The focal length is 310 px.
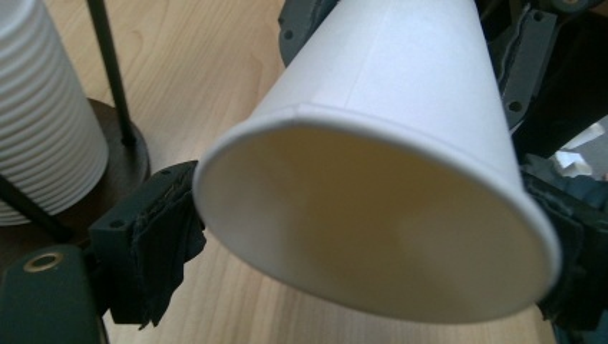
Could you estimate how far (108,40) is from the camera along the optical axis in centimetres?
13.5

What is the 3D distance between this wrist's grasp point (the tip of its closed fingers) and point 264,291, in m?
0.094

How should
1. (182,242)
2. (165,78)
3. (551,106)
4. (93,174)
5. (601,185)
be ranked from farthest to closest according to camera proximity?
(551,106) → (601,185) → (165,78) → (93,174) → (182,242)

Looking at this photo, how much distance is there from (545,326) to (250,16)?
356mm

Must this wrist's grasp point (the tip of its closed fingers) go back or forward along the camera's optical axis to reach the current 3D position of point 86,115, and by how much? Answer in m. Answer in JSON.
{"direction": "forward", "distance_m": 0.040}

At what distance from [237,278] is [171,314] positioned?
1.47 inches

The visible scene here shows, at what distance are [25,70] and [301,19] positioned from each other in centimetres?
9.8

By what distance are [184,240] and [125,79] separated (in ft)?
0.683

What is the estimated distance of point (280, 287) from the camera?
7.14 inches

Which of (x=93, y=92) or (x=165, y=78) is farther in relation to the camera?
(x=165, y=78)

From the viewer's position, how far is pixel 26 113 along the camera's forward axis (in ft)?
0.382

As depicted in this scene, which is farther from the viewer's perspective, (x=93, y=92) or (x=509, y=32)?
(x=93, y=92)

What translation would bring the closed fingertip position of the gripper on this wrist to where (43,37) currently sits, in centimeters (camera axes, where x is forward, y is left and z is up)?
(0.0, 10.5, 5.7)

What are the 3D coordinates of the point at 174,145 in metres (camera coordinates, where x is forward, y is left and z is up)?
(0.213, 0.089, 0.018)

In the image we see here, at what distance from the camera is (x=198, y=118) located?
9.06 inches

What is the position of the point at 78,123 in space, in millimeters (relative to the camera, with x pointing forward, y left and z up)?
(145, 106, 23)

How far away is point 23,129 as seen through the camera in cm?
11.9

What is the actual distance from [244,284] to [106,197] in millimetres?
91

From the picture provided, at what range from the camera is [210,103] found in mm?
240

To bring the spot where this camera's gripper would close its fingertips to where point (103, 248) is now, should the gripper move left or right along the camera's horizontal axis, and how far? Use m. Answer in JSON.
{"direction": "left", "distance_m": 0.046}

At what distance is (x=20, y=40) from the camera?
103 millimetres

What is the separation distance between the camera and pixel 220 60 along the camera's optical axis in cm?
26.8

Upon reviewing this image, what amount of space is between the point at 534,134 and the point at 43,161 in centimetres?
47.6

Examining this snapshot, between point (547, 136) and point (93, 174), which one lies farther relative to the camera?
point (547, 136)

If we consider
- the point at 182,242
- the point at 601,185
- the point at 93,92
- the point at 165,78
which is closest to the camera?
the point at 182,242

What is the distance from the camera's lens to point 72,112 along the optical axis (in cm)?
13.8

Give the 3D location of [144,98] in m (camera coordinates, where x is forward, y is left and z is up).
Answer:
(0.227, 0.117, 0.054)
